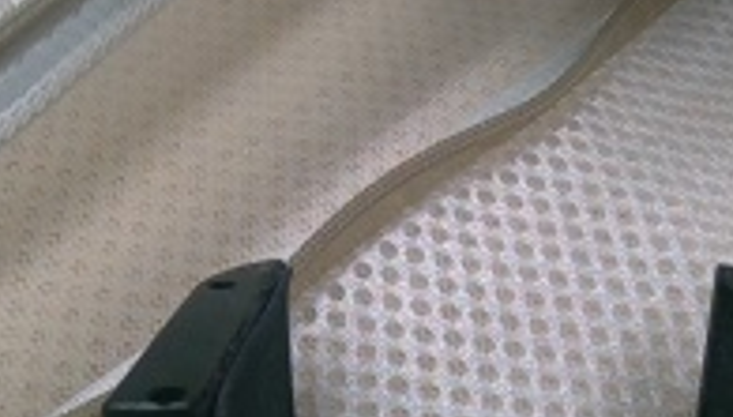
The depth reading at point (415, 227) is 12.3cm.
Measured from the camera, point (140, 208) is 12.8cm away.
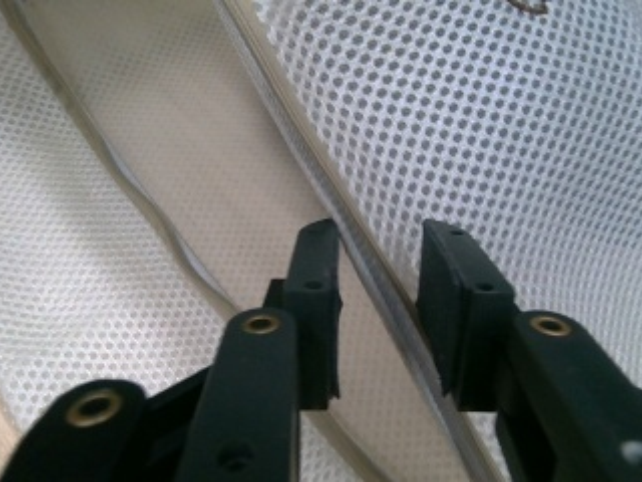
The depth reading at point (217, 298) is 18.1cm.
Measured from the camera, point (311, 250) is 9.2cm away.
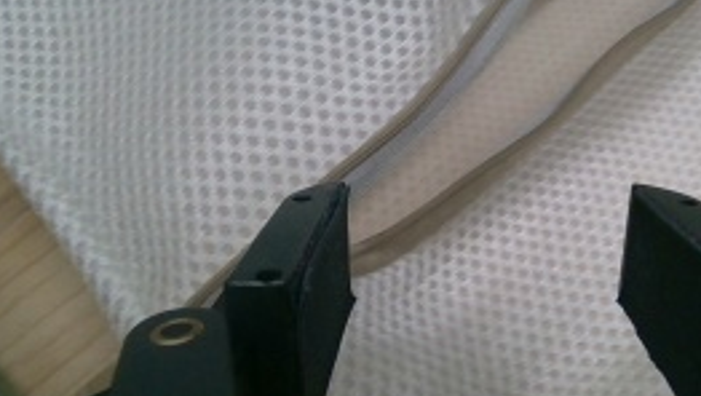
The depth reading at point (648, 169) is 15.2cm.
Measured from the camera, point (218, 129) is 15.5cm away.
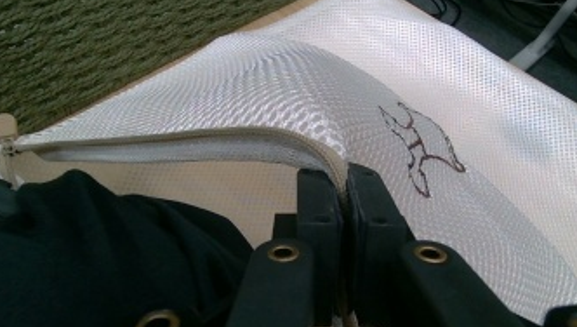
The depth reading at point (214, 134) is 13.8cm.
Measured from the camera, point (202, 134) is 13.9cm away.
